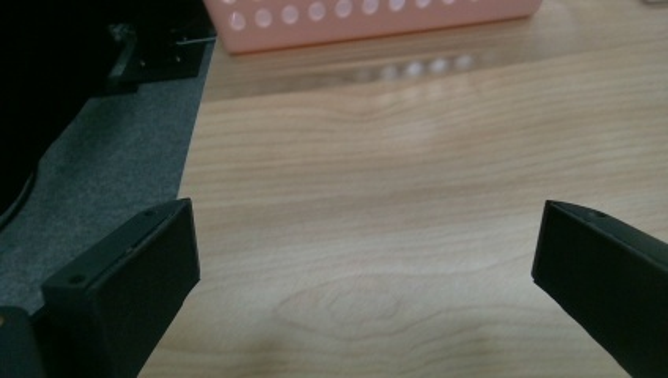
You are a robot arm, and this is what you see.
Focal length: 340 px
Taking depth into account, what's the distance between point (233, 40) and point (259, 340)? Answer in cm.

Best guess: 17.0cm.

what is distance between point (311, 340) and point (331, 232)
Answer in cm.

It's about 4.3cm.

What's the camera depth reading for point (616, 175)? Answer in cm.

14.5cm or so.

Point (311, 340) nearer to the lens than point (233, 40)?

Yes.

